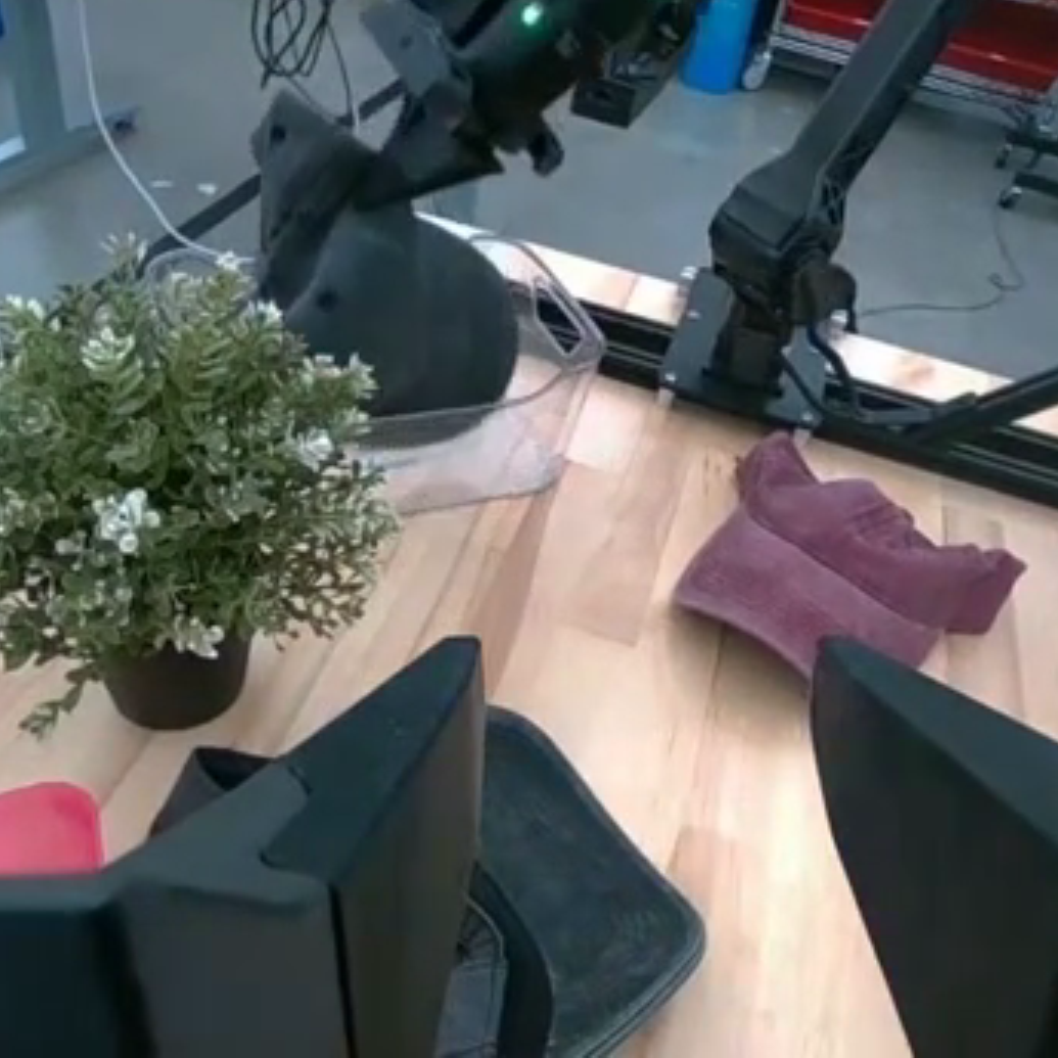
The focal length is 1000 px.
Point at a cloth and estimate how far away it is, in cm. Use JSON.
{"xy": [817, 568], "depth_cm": 58.9}
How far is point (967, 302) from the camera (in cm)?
317.5
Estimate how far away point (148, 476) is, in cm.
36.5
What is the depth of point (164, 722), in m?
0.484
